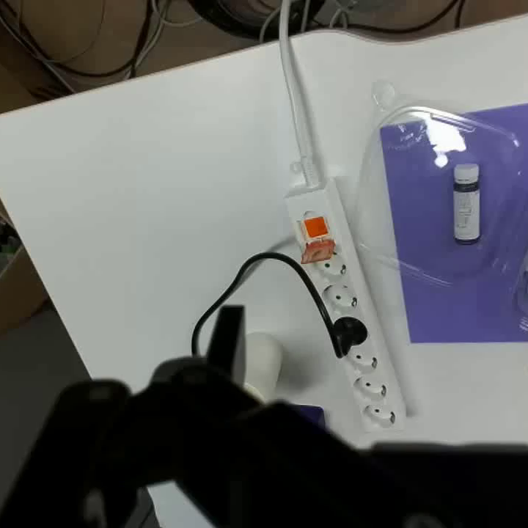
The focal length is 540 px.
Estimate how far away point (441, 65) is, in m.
0.489
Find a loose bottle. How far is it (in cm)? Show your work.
Position in the image: (467, 205)
Edges: (466, 163), (467, 243)
Size in the image = sqrt((467 - 466)**2 + (243 - 163)**2) = 80 px
Real size ~ 8.3 cm
Distance from the camera = focal length * real size / size in the image = 540 * 8.3 / 80 = 56.0 cm
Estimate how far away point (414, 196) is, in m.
0.558
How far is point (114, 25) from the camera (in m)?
1.390
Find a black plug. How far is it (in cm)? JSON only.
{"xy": [350, 333], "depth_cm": 60.9}
